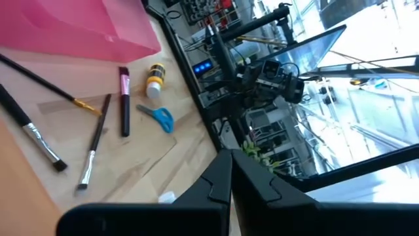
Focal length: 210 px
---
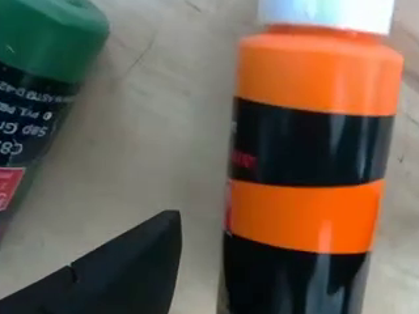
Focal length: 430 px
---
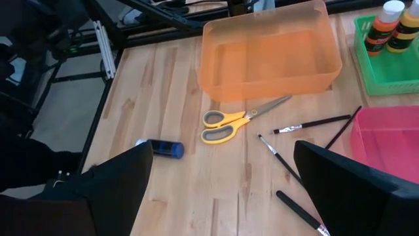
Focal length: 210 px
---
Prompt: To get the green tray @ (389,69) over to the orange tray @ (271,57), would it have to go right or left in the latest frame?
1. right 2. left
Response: 2. left

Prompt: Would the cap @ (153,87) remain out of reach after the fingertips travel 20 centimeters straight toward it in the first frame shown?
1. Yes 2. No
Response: 1. Yes

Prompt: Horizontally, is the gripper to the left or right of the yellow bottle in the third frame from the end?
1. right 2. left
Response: 1. right

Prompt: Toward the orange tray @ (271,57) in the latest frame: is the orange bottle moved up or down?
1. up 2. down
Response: 2. down

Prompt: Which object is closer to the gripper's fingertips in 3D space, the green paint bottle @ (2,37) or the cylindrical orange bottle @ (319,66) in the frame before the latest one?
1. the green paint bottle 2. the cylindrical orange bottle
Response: 2. the cylindrical orange bottle

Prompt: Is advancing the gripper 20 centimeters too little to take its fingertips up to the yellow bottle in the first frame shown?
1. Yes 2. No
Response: 1. Yes

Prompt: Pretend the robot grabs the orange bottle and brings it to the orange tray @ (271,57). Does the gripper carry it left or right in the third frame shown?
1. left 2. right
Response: 1. left

